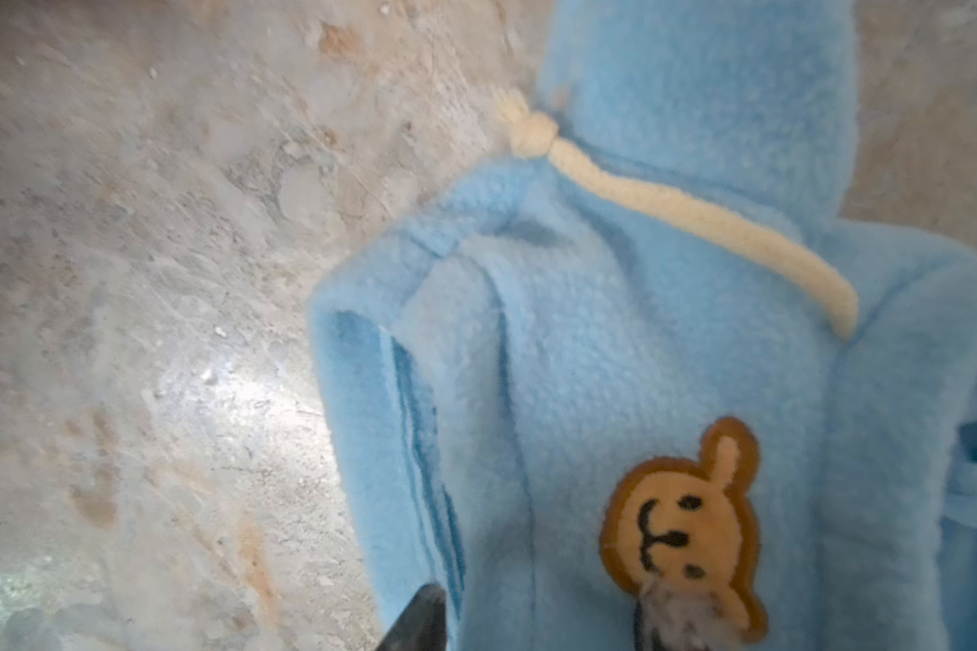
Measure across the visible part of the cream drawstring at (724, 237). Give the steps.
Real size ≈ 8.2 cm
Endpoints: (499, 111), (857, 311)
Apparent size = √((857 − 499)² + (311 − 111)²) = 410 px
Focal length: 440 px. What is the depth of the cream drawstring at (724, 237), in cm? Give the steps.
Depth = focal length × real size ÷ apparent size = 440 × 8.2 ÷ 410 = 8.8 cm
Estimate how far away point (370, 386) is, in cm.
10.0
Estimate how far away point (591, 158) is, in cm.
8.6
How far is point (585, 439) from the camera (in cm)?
8.6
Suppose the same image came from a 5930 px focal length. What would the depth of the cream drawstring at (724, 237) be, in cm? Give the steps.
Depth = focal length × real size ÷ apparent size = 5930 × 8.2 ÷ 410 = 118.6 cm
